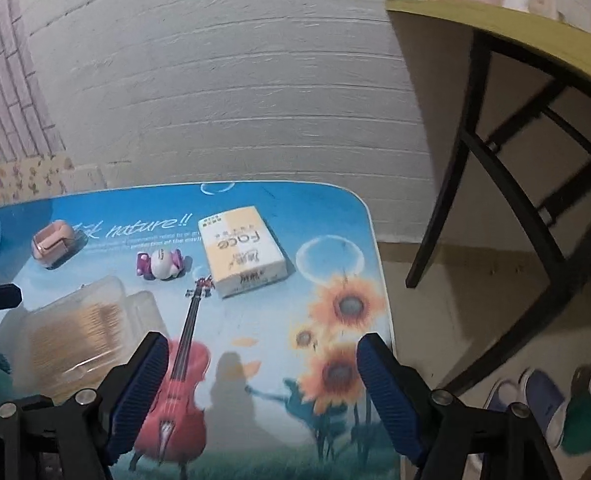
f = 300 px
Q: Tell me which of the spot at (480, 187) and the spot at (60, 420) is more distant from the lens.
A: The spot at (480, 187).
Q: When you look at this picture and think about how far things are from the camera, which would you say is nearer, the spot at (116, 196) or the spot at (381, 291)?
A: The spot at (381, 291).
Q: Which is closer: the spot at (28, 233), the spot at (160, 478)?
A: The spot at (160, 478).
